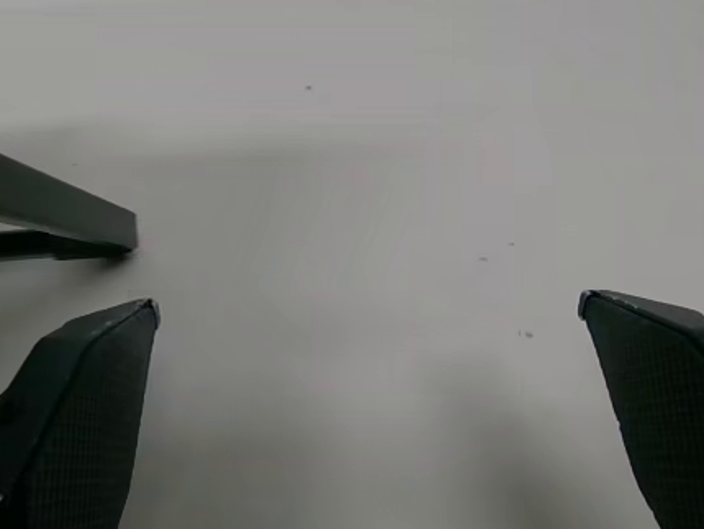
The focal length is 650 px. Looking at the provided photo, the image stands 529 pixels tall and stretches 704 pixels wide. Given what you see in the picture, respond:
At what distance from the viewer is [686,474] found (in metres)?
0.08

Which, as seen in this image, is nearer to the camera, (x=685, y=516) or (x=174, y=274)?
(x=685, y=516)

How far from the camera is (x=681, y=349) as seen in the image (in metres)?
0.08

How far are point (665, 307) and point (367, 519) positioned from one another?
66 mm

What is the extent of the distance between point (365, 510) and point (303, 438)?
0.064 feet

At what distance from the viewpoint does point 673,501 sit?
0.266 ft

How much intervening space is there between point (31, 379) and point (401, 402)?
3.49 inches

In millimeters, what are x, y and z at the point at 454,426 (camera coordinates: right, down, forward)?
(21, 34, 137)

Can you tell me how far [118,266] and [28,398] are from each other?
0.12 metres

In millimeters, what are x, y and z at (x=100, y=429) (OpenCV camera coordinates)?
(-30, 20, 75)

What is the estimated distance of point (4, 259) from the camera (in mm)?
185

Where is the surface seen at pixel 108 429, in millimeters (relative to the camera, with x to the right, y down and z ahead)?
(-30, 21, 78)

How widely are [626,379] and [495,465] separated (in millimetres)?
44

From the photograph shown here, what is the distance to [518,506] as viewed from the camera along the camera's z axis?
0.12 m

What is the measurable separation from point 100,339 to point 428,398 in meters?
0.08

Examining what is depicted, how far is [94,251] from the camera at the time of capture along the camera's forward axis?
0.602 feet

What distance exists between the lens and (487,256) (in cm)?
18.3

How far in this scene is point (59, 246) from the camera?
0.19 meters

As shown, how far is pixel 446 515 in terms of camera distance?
4.87 inches
